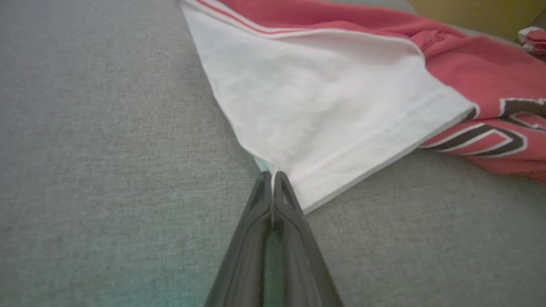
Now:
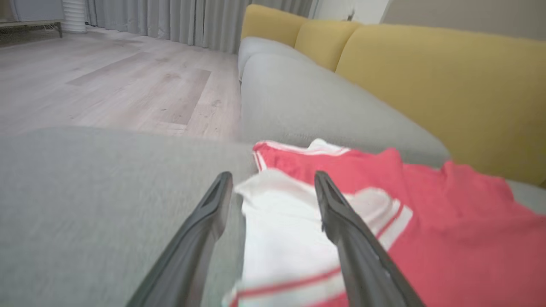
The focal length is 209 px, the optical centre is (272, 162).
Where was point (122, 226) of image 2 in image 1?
[63, 19]
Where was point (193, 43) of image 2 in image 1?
out of view
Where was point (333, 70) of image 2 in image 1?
out of view
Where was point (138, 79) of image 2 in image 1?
out of view
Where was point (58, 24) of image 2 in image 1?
out of view
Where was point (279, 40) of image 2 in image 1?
out of view
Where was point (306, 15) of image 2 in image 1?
out of view
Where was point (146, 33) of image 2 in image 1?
out of view
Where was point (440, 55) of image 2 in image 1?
out of view
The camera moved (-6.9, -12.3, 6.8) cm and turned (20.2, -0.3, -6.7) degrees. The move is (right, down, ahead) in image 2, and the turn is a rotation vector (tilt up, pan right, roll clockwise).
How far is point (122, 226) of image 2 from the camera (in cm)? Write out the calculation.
In image 1: (63, 19)
Lens distortion: too large to triangulate
Estimated depth ≈ 13.9 cm
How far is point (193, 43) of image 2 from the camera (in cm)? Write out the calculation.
In image 1: out of view, so can't triangulate
Estimated depth ≈ 300.0 cm
